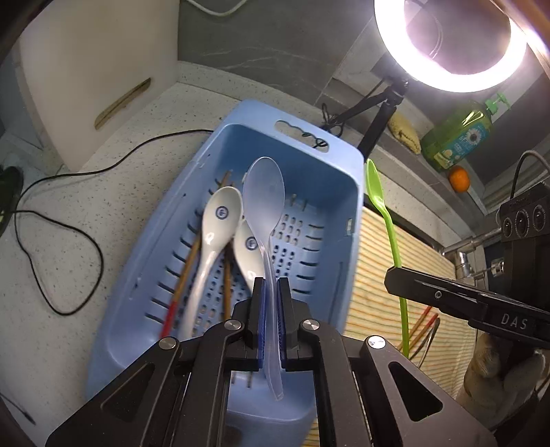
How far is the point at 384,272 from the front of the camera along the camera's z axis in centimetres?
26.3

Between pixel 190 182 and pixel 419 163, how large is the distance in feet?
1.494

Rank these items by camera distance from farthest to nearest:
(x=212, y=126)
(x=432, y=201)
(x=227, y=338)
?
(x=432, y=201) > (x=212, y=126) > (x=227, y=338)

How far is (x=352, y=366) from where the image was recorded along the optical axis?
64mm

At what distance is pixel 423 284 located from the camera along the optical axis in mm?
103

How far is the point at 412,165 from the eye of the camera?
1.245 feet

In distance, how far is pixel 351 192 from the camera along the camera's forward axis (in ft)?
0.782

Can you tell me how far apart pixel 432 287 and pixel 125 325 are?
8.74 inches

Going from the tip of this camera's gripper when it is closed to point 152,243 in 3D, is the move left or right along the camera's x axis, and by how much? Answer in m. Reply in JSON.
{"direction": "left", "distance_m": 0.093}

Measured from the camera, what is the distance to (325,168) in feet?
0.774

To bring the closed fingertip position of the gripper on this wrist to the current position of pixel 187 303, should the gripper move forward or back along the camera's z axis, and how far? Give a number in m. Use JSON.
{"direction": "forward", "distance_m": 0.051}

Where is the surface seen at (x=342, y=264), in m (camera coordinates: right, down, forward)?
(0.069, 0.035, 0.195)

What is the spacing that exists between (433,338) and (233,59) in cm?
61.6

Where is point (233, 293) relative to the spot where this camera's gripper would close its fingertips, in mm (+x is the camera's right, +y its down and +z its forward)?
(-39, 34, 85)

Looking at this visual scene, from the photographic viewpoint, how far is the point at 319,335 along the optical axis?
2.80 inches

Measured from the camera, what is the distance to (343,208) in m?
0.246

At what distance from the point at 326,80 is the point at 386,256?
307mm

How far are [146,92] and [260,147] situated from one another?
0.250m

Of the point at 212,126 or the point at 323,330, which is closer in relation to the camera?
the point at 323,330

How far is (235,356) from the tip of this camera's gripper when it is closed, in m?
0.066

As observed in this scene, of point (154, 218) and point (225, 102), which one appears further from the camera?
point (225, 102)

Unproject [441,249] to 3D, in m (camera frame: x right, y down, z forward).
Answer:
(0.423, 0.051, 0.395)

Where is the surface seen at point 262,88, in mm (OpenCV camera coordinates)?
(-16, -255, 323)

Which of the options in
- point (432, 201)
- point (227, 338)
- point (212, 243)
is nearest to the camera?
point (227, 338)

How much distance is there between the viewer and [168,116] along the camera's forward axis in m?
0.287

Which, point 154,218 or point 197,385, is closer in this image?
point 197,385

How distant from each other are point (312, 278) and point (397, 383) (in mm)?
188
